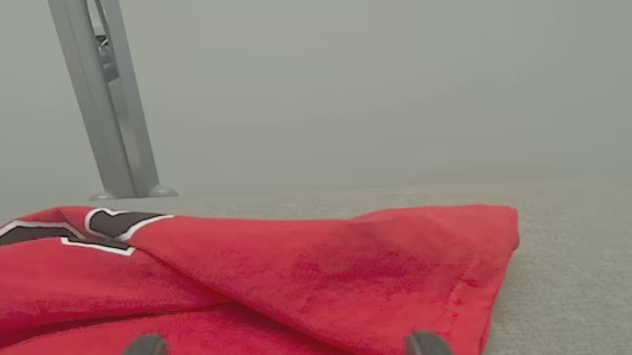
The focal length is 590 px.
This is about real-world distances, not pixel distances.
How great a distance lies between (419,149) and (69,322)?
535 millimetres

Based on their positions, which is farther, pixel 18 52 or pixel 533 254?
pixel 18 52

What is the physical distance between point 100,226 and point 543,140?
1.857ft

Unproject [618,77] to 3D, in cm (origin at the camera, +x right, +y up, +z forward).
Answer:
(31.2, 10.0, 65.7)

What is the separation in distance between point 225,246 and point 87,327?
6.3 centimetres

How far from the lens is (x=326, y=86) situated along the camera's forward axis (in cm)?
67.9

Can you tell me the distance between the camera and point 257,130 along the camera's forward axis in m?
0.705

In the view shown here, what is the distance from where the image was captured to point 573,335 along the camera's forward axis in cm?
24.4

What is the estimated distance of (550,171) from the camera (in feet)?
2.289

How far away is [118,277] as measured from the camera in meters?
0.221

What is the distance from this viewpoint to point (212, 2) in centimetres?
65.3

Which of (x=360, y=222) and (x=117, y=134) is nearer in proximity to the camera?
(x=360, y=222)

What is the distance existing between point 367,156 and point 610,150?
26.6cm

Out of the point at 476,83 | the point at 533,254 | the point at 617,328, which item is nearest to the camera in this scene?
the point at 617,328

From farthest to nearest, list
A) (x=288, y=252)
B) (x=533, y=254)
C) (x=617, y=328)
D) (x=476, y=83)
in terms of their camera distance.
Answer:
(x=476, y=83)
(x=533, y=254)
(x=617, y=328)
(x=288, y=252)

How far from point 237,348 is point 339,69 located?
492 mm

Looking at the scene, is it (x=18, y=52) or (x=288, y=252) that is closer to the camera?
(x=288, y=252)

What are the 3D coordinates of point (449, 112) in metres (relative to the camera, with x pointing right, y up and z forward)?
(0.145, 0.069, 0.681)

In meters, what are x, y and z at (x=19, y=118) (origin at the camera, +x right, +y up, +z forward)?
(-0.351, 0.071, 0.699)

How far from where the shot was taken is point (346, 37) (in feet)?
2.159

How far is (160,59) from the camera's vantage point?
2.229 feet

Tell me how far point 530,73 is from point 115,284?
1.812 feet

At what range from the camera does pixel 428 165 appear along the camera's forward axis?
0.707m
